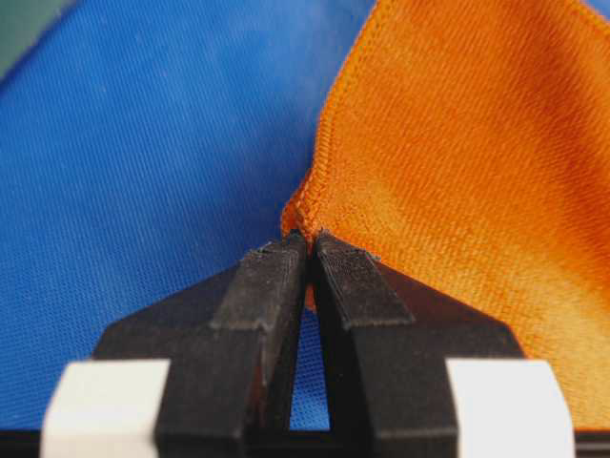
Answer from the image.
* **the towel at pixel (457, 143) distance from viewpoint:** 20.8 centimeters.
* **point (443, 256) distance from viewpoint:** 19.6 centimeters.
* **depth reading for point (475, 149):** 20.8 centimeters.
* **nearer the camera, point (436, 239) or point (126, 85):** Point (436, 239).
* **depth to point (265, 59):** 23.4 centimeters.
* **depth reading for point (425, 102):** 20.9 centimeters.
* **lens-to-point (183, 102) distance:** 22.8 centimeters.
* **spatial distance the towel at pixel (457, 143) to point (183, 102):** 10.2 centimeters.
